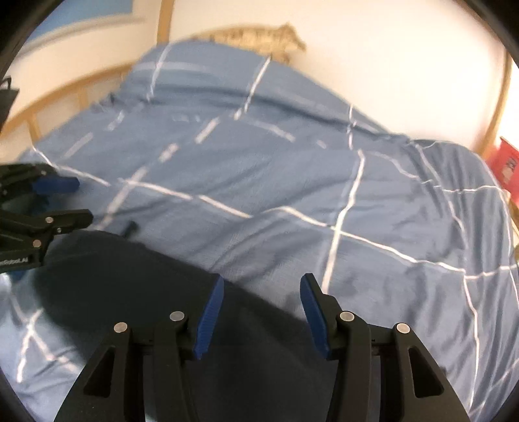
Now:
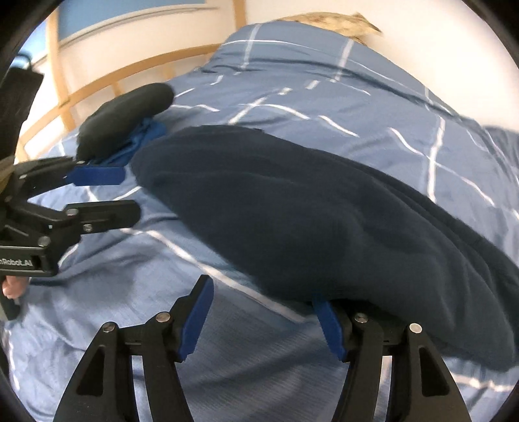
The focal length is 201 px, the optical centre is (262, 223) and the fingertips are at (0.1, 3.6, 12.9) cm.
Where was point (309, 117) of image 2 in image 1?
[191, 197]
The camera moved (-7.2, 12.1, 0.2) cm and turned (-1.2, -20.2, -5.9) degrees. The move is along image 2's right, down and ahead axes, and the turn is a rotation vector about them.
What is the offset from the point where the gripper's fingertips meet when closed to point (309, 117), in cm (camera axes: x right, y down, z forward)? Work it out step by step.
Same point in image 1: (191, 197)
Lens distortion: too large to triangulate
Depth by eye ≈ 27.5 cm
Right of the camera ≈ 7.4 cm
Down from the camera ≈ -16.5 cm
Offset = (right, down, depth) − fingertips = (7.4, -16.5, 27.5) − (0.1, 3.6, 12.9) = (7.3, -20.1, 14.6) cm
Between the fingers? no
